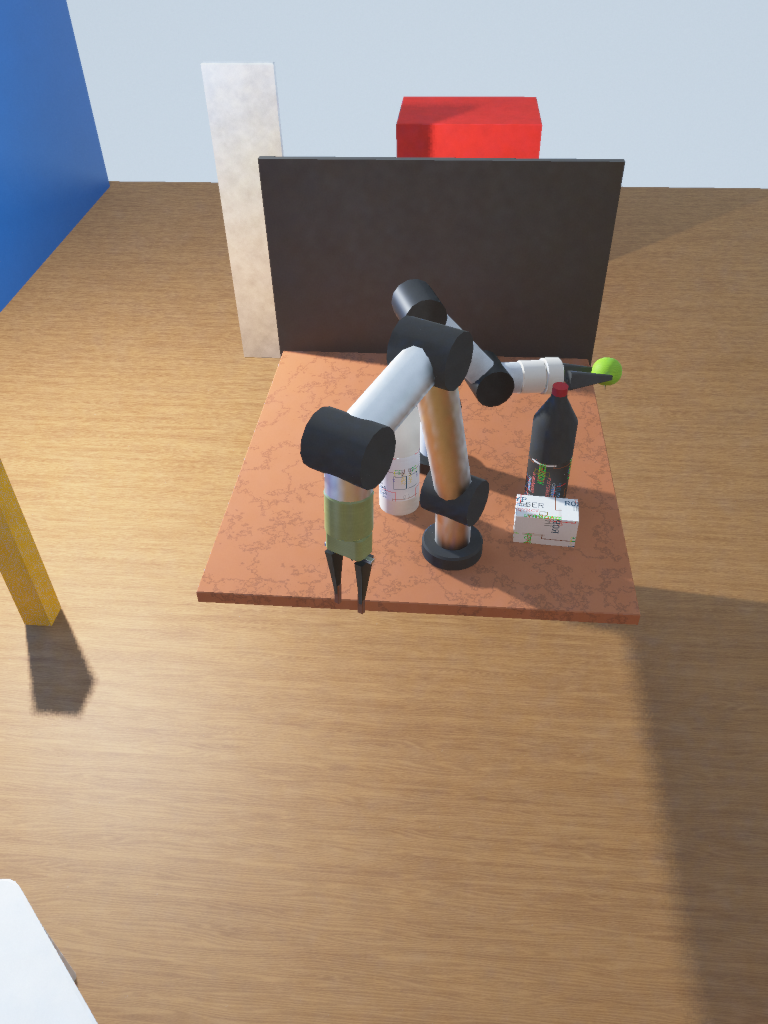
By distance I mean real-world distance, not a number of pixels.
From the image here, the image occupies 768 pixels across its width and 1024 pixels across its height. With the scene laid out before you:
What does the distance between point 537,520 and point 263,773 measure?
1143 mm

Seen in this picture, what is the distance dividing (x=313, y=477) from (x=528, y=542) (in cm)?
51.6

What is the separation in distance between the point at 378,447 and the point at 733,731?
172.6 cm

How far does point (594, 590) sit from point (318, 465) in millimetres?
692

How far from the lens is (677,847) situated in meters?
2.067

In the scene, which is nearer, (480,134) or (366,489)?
(366,489)

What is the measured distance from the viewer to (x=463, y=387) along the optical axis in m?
2.137

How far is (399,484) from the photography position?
1.693 metres

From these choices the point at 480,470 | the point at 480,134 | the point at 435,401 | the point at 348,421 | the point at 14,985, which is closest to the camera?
the point at 348,421

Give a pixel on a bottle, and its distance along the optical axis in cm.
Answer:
[551, 446], 159.6 cm

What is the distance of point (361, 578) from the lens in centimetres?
125.7

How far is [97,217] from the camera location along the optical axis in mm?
5458

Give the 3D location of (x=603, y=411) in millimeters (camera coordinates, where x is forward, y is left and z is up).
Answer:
(3578, -972, 445)

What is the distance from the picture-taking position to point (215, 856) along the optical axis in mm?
2072

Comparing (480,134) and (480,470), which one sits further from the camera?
(480,134)

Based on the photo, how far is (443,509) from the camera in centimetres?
153.7

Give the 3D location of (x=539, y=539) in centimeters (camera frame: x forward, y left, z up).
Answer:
(166.3, -32.0, -5.7)

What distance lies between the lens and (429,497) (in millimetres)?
1542
